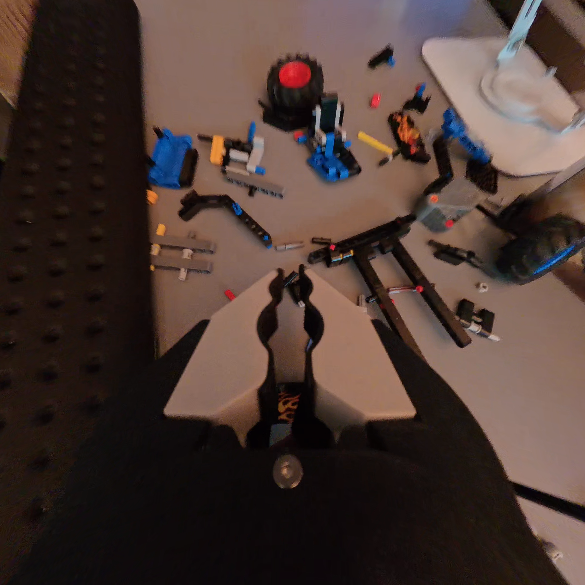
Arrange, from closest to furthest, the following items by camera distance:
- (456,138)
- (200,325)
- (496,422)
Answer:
(200,325)
(496,422)
(456,138)

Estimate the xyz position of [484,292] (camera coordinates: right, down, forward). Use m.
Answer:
(0.164, 0.001, 0.217)

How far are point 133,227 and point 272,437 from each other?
173 millimetres

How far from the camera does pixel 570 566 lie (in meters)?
0.153

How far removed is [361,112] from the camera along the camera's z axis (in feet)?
0.921

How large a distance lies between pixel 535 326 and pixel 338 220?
0.185 m

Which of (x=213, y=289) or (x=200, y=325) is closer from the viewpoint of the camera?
(x=200, y=325)

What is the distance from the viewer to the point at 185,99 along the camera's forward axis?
0.845 feet

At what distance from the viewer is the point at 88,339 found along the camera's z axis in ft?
0.490

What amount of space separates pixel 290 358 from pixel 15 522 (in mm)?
157

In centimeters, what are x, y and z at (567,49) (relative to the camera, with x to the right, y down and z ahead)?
(39.9, -35.2, 37.6)

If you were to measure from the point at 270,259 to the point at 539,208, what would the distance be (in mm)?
230

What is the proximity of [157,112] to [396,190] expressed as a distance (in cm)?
24.2

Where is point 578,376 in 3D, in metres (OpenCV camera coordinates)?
(0.223, 0.066, 0.199)

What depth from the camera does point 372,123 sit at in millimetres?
276

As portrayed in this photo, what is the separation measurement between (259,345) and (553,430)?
0.236 metres

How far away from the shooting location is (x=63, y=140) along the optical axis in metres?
0.198

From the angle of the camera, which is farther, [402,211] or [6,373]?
[402,211]

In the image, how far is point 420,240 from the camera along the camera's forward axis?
9.04 inches

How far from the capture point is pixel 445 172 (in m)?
0.227

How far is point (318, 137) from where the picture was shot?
233 millimetres

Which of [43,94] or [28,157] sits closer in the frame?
[28,157]

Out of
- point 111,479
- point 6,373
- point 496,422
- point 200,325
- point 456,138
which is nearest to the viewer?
point 111,479
